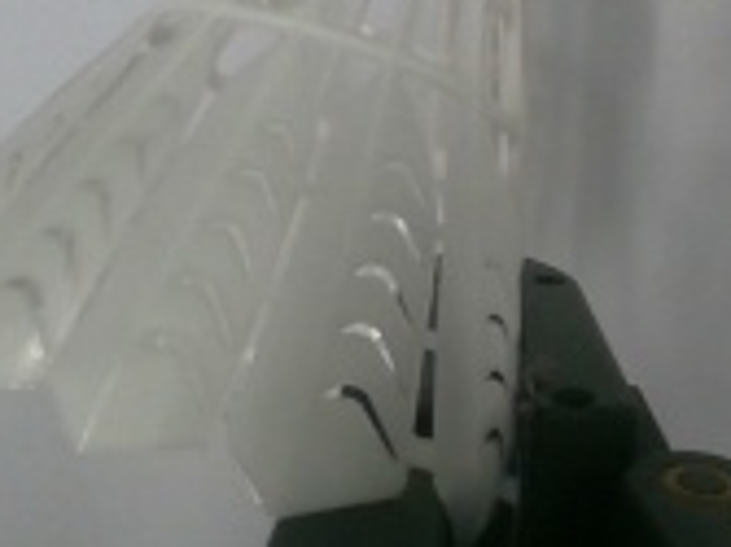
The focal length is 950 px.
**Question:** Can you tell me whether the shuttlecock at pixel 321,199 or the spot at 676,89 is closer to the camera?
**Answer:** The shuttlecock at pixel 321,199.

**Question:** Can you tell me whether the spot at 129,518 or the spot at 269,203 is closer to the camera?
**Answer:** The spot at 269,203.

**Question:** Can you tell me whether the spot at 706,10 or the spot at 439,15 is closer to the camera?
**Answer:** The spot at 439,15.

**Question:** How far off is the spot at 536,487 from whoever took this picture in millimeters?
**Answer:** 75 mm.

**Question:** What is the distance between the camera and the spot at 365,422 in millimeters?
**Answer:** 72 mm.

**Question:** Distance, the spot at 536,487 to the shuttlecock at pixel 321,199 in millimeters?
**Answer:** 29 mm.

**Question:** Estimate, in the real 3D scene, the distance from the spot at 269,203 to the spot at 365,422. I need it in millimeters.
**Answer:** 19 mm.

